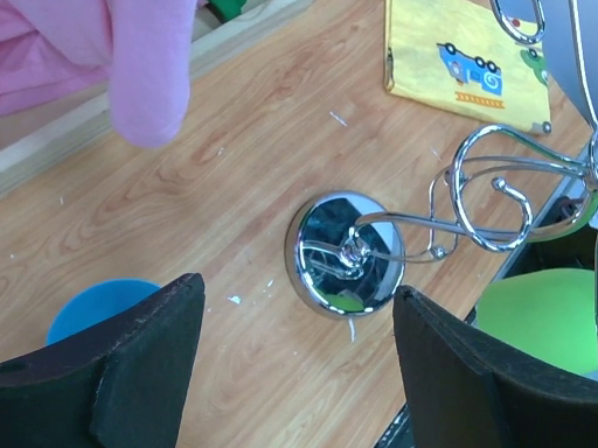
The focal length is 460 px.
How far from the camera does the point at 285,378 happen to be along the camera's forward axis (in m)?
0.474

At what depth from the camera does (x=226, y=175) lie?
0.492 metres

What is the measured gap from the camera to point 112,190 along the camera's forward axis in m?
0.444

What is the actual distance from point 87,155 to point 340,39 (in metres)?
0.342

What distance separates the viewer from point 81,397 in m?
0.068

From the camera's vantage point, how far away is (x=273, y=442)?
456 mm

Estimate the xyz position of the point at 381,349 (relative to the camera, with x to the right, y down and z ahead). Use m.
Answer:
(0.095, 0.145, 0.523)

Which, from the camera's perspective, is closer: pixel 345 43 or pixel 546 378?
pixel 546 378

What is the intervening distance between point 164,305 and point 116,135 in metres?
0.388

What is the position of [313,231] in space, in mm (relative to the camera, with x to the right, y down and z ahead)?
(16, 8, 495)

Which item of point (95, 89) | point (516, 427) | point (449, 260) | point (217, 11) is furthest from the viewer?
point (449, 260)

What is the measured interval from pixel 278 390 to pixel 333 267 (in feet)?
0.460

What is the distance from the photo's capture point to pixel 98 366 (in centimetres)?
7.6

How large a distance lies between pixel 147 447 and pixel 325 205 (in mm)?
419

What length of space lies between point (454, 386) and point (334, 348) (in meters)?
0.426

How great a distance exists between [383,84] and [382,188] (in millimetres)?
142

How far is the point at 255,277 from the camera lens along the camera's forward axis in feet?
1.583

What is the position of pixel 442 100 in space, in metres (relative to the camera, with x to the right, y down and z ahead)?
(0.191, -0.164, 0.609)

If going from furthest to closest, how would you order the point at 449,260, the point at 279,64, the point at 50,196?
the point at 449,260 > the point at 279,64 > the point at 50,196

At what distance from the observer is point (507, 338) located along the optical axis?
0.334 m

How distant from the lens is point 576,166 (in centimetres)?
24.4

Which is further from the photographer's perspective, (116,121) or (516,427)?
(116,121)
